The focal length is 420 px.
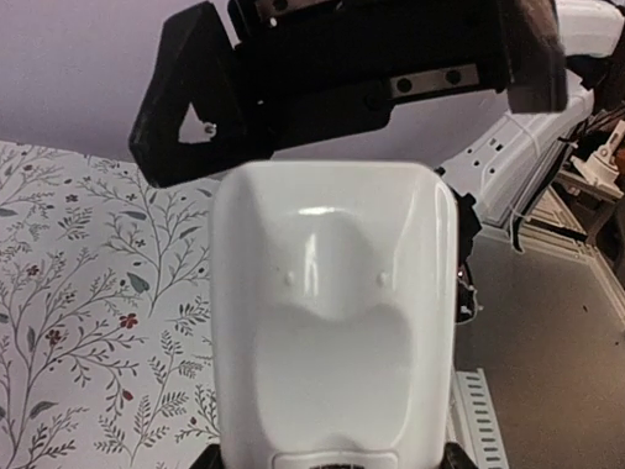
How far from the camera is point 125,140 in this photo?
59.5 centimetres

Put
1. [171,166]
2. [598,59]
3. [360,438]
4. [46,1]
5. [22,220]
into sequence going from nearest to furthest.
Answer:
1. [360,438]
2. [171,166]
3. [598,59]
4. [22,220]
5. [46,1]

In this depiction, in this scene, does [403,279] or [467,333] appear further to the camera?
[467,333]

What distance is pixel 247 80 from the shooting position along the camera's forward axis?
15.7 cm

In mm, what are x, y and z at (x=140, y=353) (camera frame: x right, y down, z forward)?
(-157, 106, 350)

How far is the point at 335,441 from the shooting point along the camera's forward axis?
0.231ft

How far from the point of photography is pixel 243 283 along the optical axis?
0.074 metres

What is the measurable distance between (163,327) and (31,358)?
13.2 cm

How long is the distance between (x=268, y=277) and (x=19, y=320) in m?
0.382

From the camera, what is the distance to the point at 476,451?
35.5 centimetres

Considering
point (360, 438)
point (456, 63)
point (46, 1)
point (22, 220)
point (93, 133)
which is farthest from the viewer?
point (93, 133)

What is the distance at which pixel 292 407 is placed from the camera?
7.1 centimetres

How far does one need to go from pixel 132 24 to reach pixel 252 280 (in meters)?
0.568

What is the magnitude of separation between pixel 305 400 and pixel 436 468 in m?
0.034

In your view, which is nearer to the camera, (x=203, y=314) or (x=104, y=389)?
(x=104, y=389)

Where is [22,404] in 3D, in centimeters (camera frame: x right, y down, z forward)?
(-24.3, 13.7, 27.5)

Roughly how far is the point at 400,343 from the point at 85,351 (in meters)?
0.353

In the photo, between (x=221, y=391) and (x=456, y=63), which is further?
(x=456, y=63)

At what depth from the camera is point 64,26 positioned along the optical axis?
0.486m

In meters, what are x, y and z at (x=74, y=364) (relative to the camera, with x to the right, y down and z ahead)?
(-0.211, 0.112, 0.320)

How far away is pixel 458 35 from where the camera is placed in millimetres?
131

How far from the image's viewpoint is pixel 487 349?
46.7 cm

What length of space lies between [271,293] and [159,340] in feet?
1.104
